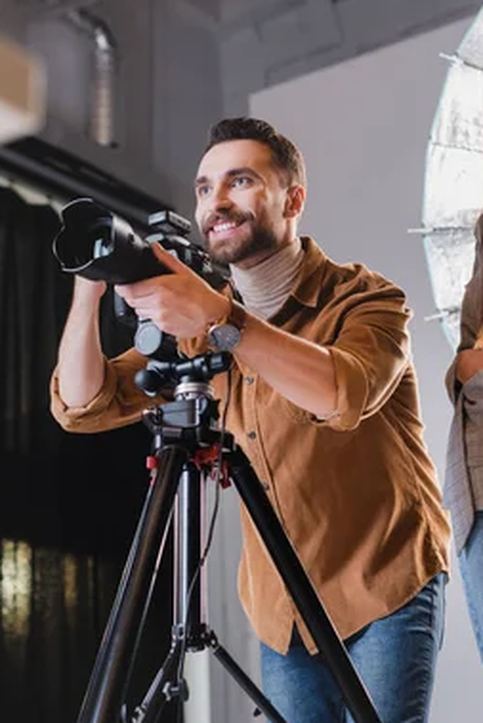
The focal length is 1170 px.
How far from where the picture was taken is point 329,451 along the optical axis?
4.54 feet

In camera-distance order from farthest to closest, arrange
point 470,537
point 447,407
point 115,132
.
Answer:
point 115,132 → point 447,407 → point 470,537

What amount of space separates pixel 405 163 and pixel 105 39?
1.26 metres

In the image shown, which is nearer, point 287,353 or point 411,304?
point 287,353

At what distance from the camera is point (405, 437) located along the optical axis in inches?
56.9

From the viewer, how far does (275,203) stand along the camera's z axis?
1464mm

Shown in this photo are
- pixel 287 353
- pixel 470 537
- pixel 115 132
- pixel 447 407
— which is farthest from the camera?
pixel 115 132

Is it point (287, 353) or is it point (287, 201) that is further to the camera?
point (287, 201)

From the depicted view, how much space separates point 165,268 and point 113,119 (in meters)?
2.45

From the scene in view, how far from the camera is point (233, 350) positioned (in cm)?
114

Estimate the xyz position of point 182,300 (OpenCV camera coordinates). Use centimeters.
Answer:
(-5, -5, 104)

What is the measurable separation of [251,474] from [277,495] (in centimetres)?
25

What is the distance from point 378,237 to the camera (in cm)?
256

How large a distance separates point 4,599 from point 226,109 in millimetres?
1893

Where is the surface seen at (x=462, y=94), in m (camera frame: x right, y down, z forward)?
(0.35, -0.42, 1.80)

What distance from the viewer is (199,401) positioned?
3.64 feet

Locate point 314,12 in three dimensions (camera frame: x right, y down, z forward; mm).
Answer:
(240, -1159, 3810)

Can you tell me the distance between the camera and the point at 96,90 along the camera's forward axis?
3398 millimetres

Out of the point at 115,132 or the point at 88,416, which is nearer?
the point at 88,416

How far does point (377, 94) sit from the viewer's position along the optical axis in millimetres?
2632

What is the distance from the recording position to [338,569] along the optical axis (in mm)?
1341

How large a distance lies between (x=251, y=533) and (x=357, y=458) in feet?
0.57

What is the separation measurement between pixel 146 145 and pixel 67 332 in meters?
2.37
